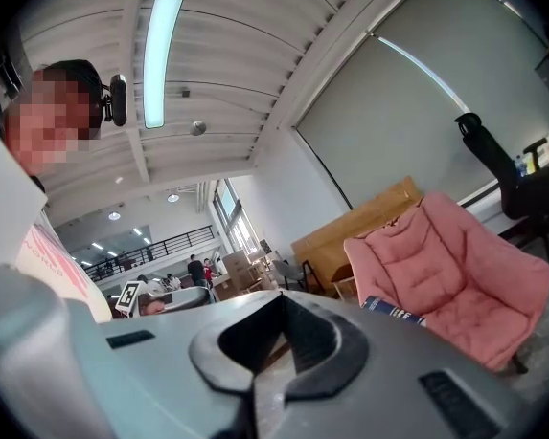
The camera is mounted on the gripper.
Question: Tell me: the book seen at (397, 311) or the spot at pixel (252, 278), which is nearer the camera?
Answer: The book seen at (397, 311).

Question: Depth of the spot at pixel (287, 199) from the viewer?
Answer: ~2.37 m.

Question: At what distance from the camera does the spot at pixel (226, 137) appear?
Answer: ~2.03 m.

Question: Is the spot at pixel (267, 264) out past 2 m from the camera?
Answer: Yes.

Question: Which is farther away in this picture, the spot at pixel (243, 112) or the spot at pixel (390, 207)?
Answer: The spot at pixel (243, 112).

